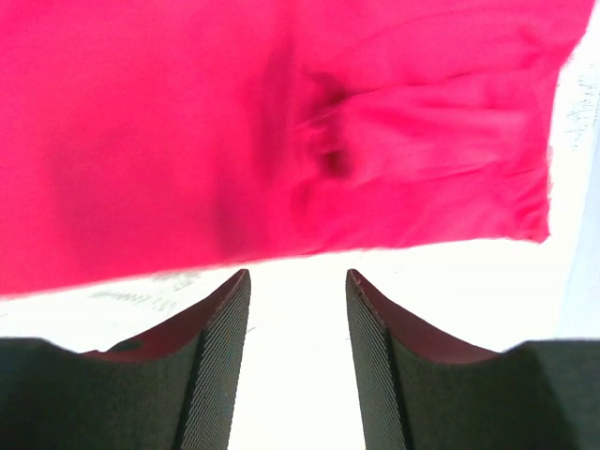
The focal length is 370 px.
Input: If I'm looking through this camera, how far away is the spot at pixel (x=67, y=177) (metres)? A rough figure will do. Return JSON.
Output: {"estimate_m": 0.19}
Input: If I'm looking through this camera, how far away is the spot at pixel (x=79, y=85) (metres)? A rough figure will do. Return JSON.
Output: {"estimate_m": 0.18}
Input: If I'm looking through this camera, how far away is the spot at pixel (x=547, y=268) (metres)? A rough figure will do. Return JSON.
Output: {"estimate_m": 0.36}
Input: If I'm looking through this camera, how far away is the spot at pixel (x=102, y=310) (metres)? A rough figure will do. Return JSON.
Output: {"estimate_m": 0.22}
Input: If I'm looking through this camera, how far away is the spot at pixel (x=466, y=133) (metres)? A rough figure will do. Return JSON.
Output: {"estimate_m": 0.26}
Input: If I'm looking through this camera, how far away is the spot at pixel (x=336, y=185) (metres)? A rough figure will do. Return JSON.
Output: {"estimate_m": 0.24}
